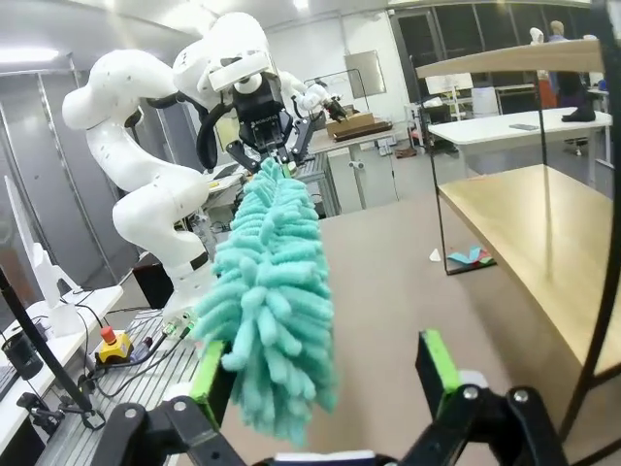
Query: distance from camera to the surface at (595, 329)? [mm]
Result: 141 mm.
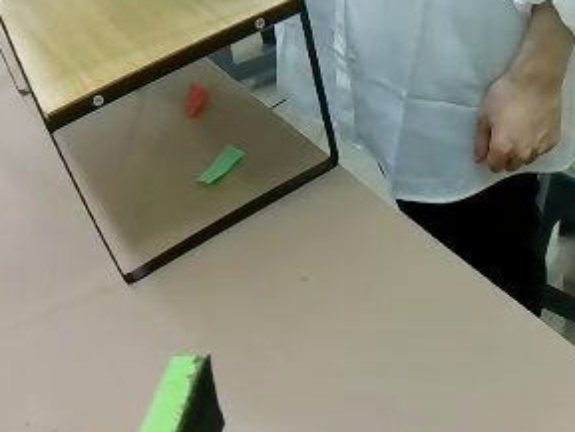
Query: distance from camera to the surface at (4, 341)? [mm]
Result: 543 mm.
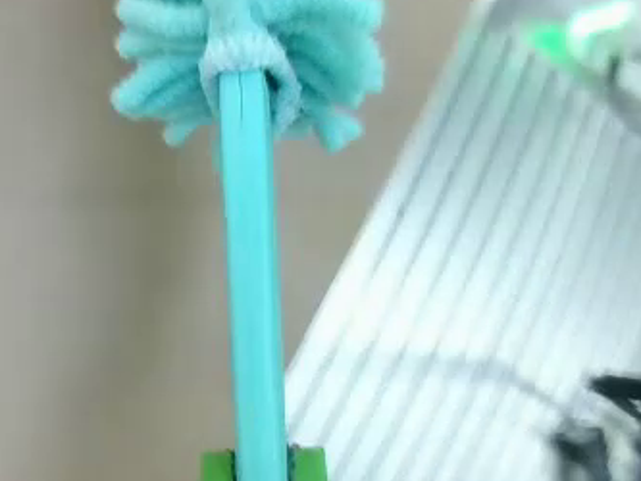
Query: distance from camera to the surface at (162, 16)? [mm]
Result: 138 mm.
